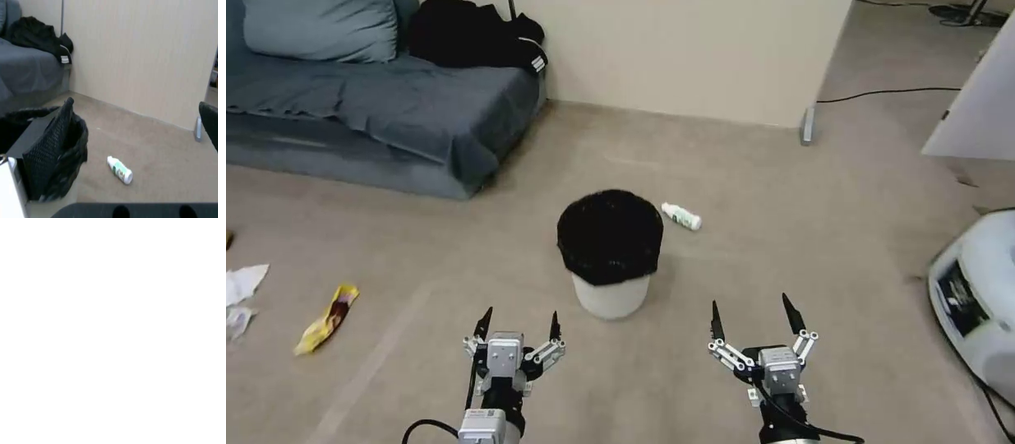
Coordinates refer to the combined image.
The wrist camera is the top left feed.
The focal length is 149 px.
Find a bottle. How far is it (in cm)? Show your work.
Location: (119, 170)
Edge pixels: (107, 157), (131, 180)
Size in pixels = sqrt((131 - 107)**2 + (180 - 157)**2) = 33 px
True size ~ 14.3 cm
Distance = focal length * true size / size in pixels = 149 * 14.3 / 33 = 64.6 cm
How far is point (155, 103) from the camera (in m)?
1.270
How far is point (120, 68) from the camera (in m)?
1.285
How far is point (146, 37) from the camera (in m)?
1.184
